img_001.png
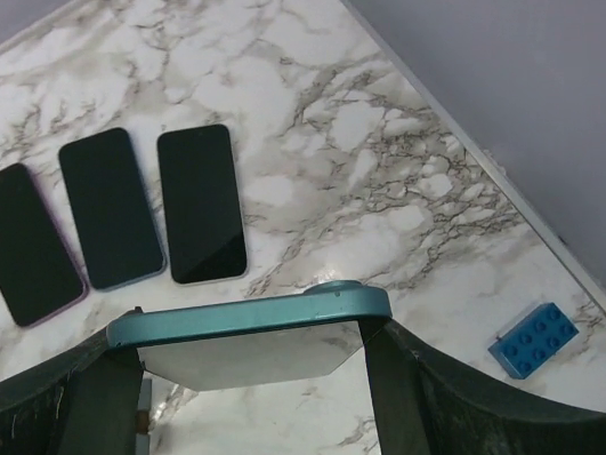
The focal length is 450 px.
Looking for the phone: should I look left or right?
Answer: left
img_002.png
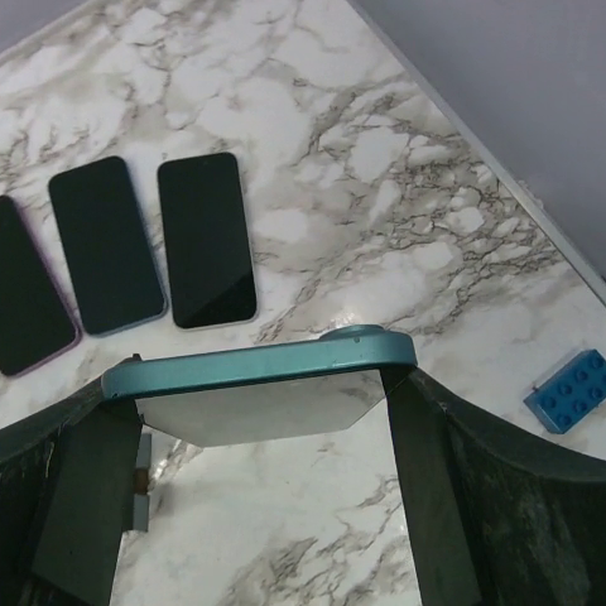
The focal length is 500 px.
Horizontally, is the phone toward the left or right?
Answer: left
